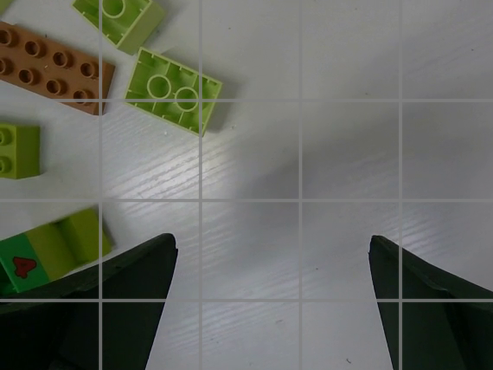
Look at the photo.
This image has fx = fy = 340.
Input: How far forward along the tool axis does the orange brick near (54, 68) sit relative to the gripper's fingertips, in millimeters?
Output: 100
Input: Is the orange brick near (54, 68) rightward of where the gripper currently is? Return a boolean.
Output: False
